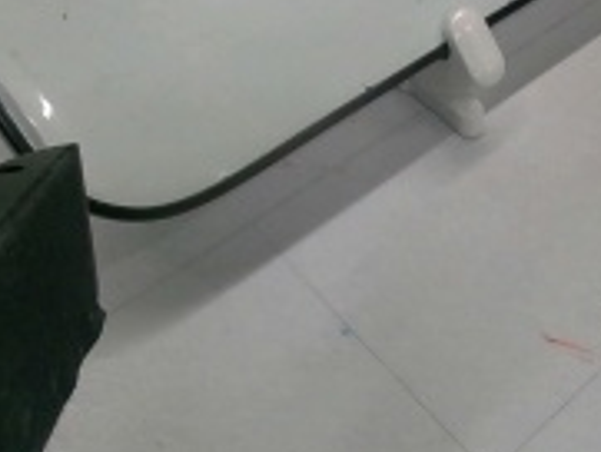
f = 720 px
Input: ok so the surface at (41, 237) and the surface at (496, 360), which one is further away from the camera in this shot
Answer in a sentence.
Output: Between the surface at (41, 237) and the surface at (496, 360), the greater distance from the camera belongs to the surface at (496, 360).
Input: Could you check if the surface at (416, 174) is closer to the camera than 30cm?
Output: Yes.
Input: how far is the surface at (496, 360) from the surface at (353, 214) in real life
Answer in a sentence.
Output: As the crow flies, the surface at (353, 214) to the surface at (496, 360) is 5.6cm.
